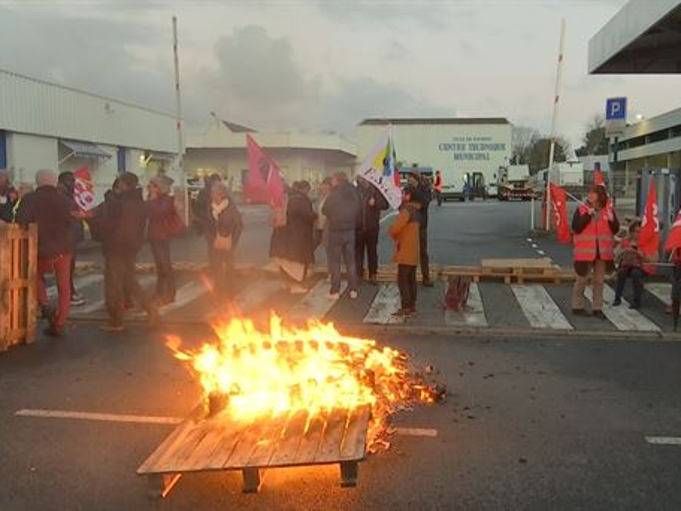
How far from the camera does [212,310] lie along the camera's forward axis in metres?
10.4

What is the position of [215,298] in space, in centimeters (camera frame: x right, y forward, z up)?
(-181, 1111, -62)

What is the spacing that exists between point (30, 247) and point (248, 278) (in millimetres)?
4975

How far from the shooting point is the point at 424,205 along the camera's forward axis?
38.0ft

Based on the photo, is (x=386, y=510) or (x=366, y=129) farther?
(x=366, y=129)

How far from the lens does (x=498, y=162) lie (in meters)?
67.7

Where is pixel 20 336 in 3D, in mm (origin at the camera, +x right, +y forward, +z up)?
(-3429, 8274, -873)

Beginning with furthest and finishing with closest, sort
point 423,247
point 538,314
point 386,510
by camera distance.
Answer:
point 423,247 > point 538,314 > point 386,510

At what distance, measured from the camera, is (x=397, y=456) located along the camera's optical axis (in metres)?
4.87

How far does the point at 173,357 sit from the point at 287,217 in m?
3.67

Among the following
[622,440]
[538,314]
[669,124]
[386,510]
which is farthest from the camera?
[669,124]

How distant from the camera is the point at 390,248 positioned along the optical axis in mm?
17652

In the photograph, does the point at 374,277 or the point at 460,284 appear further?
the point at 374,277

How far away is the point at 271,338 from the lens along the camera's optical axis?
21.2ft

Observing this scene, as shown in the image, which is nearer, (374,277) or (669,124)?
(374,277)

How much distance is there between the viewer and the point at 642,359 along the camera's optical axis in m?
7.68

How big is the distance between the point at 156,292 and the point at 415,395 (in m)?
6.10

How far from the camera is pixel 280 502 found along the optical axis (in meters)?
4.18

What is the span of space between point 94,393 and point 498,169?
201 ft

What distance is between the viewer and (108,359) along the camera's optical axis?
7.67 meters

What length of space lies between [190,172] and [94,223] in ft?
194

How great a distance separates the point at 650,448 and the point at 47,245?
21.7ft

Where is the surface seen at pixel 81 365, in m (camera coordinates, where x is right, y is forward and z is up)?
(-2.50, 7.44, -1.06)
